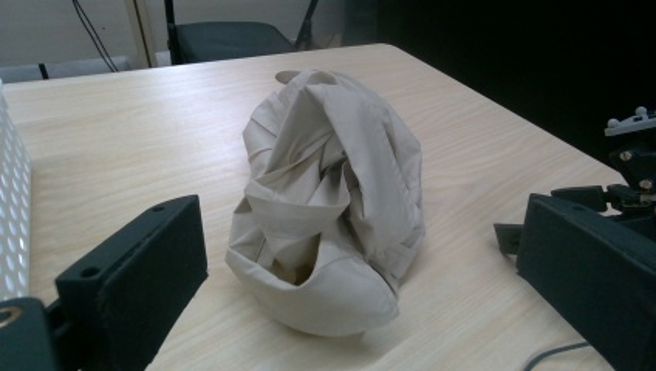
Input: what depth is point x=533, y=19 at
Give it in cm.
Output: about 85.6 centimeters
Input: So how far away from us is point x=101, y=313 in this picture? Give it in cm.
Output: about 5.6 centimeters
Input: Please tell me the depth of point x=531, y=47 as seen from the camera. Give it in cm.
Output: about 87.6 centimeters
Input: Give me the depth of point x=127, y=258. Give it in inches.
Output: about 2.5 inches
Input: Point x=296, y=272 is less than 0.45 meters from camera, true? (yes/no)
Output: yes
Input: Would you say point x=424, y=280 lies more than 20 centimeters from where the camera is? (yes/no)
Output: yes
